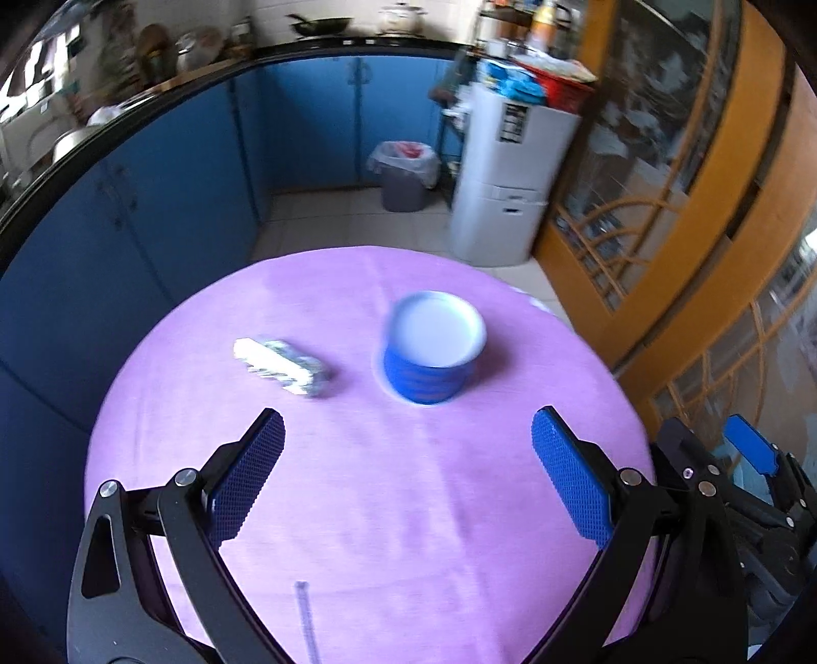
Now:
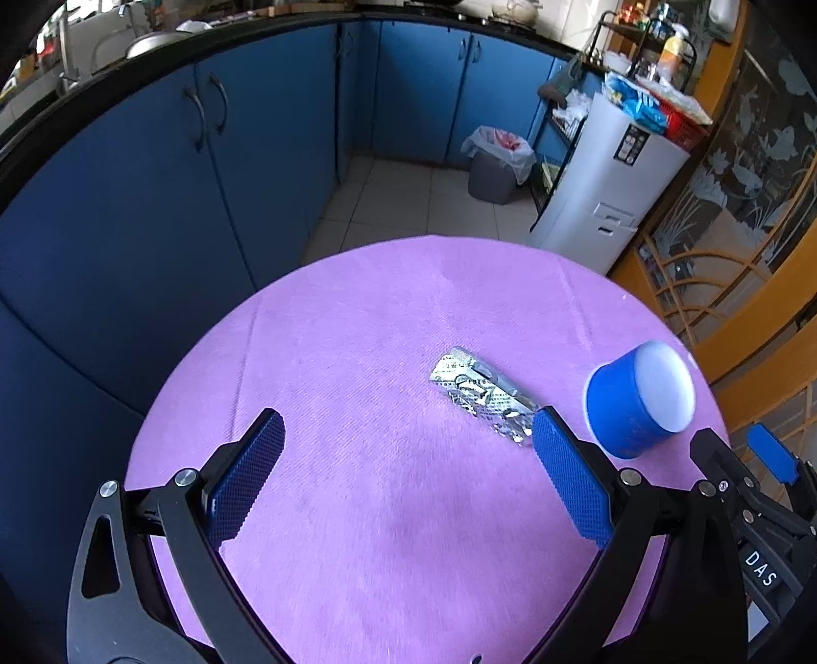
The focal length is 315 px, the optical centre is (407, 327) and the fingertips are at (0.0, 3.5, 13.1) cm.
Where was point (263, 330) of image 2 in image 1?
[156, 352]
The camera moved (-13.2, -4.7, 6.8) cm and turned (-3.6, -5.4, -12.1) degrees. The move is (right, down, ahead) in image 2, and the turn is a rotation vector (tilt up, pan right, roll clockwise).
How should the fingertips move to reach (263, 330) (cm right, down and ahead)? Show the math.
In image 1: (156, 352)
Lens distortion: too large to triangulate
Depth ≈ 20.4 cm
Right of the camera ≈ -10.1 cm
Down from the camera ≈ 0.2 cm
From the fingertips = (right, down, depth) - fingertips = (-10.1, 0.2, 20.4) - (0.0, 3.5, 13.1) = (-10.1, -3.3, 7.3) cm
Is that point where the fingertips would close? no
